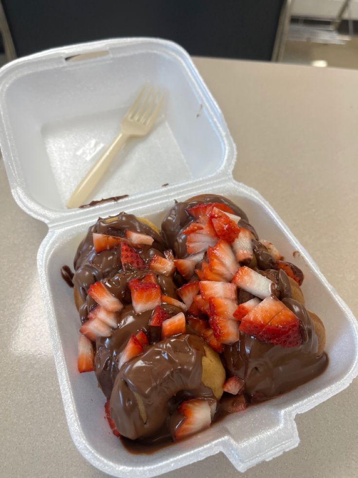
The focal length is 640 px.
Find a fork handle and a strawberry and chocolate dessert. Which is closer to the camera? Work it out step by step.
Fork handle: at (95, 173), depth ≈ 57.7 cm
Strawberry and chocolate dessert: at (189, 319), depth ≈ 41.4 cm
Comparison: 41.4 < 57.7
Closer to the camera: strawberry and chocolate dessert
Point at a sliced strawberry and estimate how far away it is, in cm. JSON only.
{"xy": [260, 316], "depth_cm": 38.9}
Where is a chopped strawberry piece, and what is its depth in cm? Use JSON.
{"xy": [192, 418], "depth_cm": 38.5}
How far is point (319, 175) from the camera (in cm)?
59.9
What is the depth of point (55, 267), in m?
0.47
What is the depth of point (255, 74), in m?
0.69
